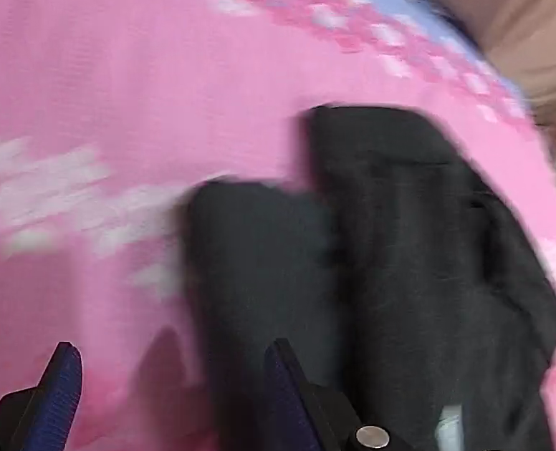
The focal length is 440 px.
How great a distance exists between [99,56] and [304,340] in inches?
7.34

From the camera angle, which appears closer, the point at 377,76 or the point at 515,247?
the point at 515,247

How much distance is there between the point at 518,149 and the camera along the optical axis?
1.790ft

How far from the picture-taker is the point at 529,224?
449 mm

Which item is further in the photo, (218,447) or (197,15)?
(197,15)

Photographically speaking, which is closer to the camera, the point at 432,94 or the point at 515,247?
the point at 515,247

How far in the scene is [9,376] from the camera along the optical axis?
0.126 meters

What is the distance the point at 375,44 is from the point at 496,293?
28.6 centimetres

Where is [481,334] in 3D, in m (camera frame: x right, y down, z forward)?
(0.126, 0.062, 0.243)

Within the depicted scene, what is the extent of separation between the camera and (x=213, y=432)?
15.7 cm

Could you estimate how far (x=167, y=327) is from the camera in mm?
170

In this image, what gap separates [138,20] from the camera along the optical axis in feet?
0.848

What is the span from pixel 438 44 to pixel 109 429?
23.28 inches

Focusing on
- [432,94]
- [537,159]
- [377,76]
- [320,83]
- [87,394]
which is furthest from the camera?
[537,159]

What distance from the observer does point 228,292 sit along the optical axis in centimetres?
17.6

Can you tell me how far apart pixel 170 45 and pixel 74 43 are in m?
0.064

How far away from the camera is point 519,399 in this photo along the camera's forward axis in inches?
9.61

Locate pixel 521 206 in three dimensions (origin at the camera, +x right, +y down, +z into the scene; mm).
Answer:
(284, -23, 455)

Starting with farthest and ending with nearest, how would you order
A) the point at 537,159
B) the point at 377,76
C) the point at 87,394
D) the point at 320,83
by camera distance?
the point at 537,159, the point at 377,76, the point at 320,83, the point at 87,394

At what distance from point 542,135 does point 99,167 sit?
83.1 centimetres

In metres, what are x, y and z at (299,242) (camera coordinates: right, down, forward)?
(0.010, 0.008, 0.209)

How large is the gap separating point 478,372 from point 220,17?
297 millimetres

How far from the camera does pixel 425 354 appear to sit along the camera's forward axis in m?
0.197
